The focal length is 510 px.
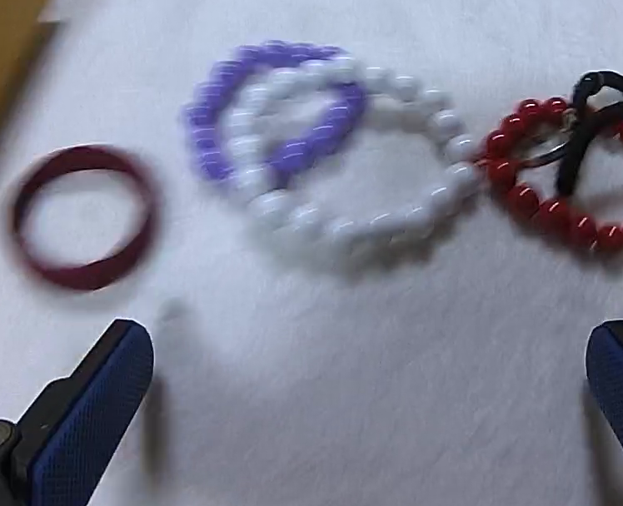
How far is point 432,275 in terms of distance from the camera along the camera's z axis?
0.425 feet

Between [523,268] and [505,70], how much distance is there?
2.89 inches

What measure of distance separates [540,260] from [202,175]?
0.10 metres

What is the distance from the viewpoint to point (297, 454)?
0.377 feet

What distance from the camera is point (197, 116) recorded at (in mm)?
151

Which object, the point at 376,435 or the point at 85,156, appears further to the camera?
the point at 85,156

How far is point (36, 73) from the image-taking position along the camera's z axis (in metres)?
0.17

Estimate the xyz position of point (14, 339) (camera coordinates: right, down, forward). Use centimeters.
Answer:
(-8.8, 2.9, 13.3)

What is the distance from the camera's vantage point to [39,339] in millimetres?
132

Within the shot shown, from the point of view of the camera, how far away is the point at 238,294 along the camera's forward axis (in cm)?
13.2

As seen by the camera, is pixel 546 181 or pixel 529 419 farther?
pixel 546 181

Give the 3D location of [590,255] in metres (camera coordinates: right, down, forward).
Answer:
(0.077, 0.003, 0.128)

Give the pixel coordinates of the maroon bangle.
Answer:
(84,217)

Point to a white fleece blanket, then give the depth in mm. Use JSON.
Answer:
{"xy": [367, 399], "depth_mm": 118}

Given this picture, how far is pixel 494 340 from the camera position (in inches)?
4.77

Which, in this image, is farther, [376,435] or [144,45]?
[144,45]

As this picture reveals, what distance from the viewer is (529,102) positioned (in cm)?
14.1

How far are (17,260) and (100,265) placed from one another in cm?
3.4

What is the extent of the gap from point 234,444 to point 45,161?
4.15 inches
